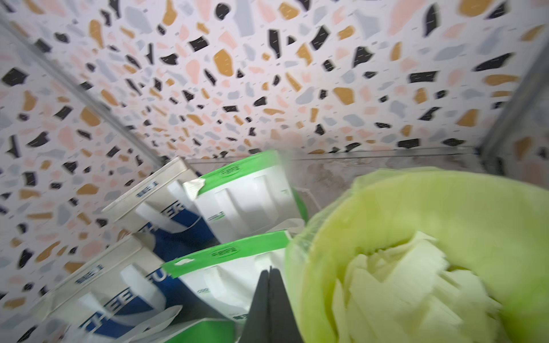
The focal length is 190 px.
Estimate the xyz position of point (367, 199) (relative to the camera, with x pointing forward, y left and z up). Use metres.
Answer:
(0.215, -0.108, -0.031)

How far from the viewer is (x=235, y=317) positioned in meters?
0.396

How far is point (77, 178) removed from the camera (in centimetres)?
68.6

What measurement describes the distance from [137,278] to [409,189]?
0.464 metres

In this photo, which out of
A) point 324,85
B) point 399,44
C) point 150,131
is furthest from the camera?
point 150,131

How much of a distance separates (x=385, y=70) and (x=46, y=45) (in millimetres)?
940

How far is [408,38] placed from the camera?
1.215 ft

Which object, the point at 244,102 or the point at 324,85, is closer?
the point at 324,85

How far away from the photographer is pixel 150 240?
0.391 meters

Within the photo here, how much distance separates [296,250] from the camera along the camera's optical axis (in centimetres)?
19.3

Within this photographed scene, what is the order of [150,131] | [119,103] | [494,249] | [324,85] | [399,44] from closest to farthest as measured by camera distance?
[494,249] < [399,44] < [324,85] < [119,103] < [150,131]

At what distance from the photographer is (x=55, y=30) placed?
0.527 m

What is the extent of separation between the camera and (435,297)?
254mm

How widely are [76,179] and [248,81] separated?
0.701 metres

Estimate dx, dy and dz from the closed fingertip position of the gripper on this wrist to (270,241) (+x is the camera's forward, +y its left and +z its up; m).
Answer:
(0.161, 0.001, -0.038)

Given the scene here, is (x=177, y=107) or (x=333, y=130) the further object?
(x=177, y=107)

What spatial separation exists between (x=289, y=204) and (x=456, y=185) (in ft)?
0.836

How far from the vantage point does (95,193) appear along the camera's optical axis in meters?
0.733

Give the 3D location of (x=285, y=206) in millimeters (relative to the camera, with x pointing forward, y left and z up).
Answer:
(397, -30, -70)

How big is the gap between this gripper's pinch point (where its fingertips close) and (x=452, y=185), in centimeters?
21.4

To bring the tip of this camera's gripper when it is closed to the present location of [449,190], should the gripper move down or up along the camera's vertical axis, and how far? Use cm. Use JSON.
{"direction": "up", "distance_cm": 3.1}

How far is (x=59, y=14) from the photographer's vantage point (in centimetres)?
49.0

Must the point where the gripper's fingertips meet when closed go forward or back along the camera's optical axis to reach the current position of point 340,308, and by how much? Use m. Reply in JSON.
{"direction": "forward", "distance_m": 0.149}

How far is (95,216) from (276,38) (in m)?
0.863

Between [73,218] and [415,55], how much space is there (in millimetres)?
1094

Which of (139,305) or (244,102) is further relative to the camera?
(244,102)

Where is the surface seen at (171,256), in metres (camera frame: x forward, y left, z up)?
(0.410, 0.212, -0.172)
